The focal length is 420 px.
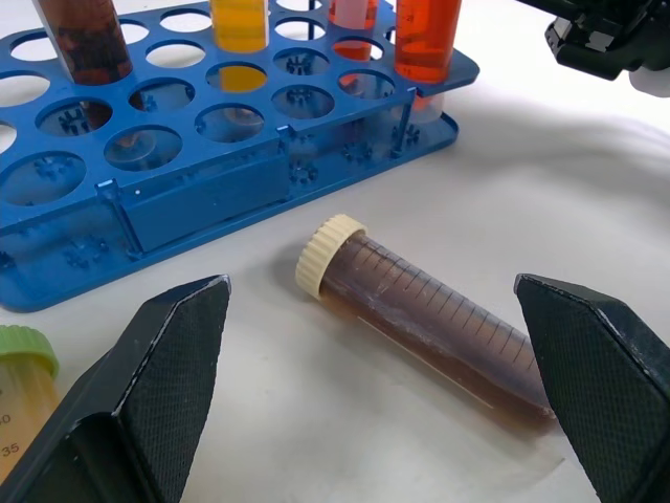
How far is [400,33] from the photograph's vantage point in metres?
0.197

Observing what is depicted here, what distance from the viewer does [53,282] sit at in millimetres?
168

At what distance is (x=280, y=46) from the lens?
21.7 cm

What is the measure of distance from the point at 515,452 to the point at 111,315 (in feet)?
0.528

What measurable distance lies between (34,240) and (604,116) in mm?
336

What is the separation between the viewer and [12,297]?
0.532 ft

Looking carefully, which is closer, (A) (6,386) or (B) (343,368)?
(A) (6,386)

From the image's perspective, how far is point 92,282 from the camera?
0.171m

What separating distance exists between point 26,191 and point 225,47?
0.114 m

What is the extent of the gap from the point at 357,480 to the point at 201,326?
0.281ft

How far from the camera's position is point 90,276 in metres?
0.171

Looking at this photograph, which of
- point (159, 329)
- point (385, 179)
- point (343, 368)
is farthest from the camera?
point (385, 179)

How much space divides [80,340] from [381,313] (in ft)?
0.382

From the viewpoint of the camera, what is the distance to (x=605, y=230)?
0.692 feet

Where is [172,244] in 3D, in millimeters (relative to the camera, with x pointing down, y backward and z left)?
(-4, -184, 73)

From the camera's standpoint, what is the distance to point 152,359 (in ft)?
0.210

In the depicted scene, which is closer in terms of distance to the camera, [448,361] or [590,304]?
[590,304]

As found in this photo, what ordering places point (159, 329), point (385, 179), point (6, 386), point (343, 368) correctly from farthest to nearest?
point (385, 179), point (343, 368), point (6, 386), point (159, 329)

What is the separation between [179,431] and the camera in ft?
0.232

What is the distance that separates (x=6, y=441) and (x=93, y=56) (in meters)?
0.152

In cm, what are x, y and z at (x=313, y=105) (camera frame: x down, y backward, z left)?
(-7.1, -19.8, 1.2)

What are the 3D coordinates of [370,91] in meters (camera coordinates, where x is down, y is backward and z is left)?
(-0.083, -0.212, -0.017)

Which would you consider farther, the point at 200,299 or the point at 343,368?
the point at 343,368
